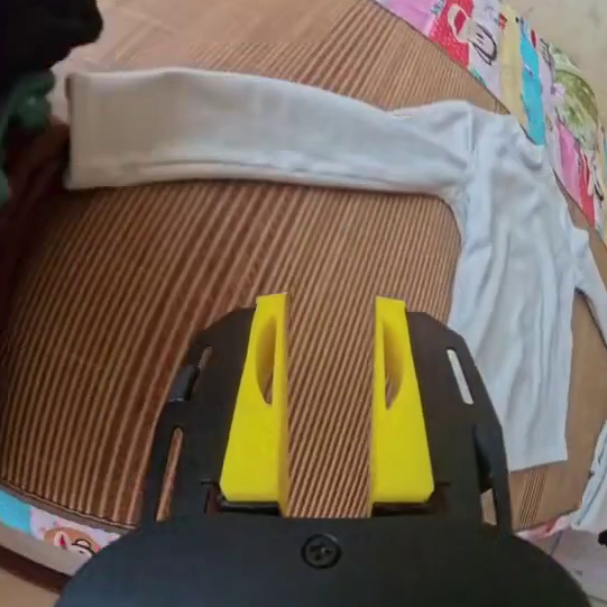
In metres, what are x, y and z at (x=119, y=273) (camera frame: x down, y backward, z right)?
(-0.032, -0.311, -0.199)

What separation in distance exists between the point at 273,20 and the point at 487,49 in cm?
66.3

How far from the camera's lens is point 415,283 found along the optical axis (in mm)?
439

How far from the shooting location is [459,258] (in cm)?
47.3

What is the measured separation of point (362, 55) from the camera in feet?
1.466

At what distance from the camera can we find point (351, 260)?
1.334 feet

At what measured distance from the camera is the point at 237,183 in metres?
0.363

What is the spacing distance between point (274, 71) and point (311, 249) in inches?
10.72

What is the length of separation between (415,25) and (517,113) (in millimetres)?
361

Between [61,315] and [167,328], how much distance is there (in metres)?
0.122

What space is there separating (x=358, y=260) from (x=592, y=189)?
1136 millimetres

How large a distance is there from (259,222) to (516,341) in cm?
49.6

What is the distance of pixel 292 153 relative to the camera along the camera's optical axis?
0.375 meters

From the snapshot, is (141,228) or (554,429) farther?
(554,429)

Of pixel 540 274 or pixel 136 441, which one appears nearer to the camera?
pixel 136 441

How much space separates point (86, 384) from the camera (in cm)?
29.0

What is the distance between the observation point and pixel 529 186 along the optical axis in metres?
0.562

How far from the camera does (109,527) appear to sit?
276mm

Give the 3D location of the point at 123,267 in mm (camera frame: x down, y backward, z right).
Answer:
(-38, -313, -195)

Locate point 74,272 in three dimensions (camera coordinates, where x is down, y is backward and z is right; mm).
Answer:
(-33, -293, -248)

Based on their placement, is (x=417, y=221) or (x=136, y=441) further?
(x=417, y=221)
